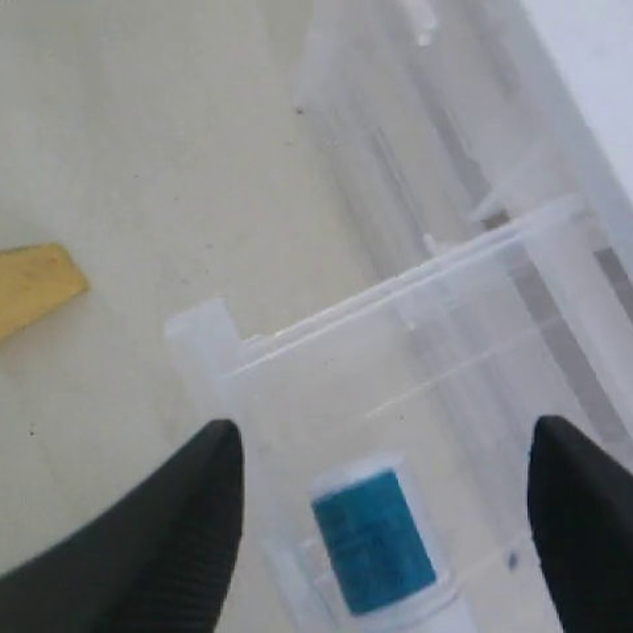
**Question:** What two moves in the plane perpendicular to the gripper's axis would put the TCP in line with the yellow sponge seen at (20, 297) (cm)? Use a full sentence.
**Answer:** The alignment correction needed for the yellow sponge seen at (20, 297) in the tool frame is 19.8 cm left and 5.5 cm down.

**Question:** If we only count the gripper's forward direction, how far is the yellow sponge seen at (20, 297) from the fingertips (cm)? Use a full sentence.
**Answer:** The fingertips would come level with the yellow sponge seen at (20, 297) after a forward move of 23.1 cm.

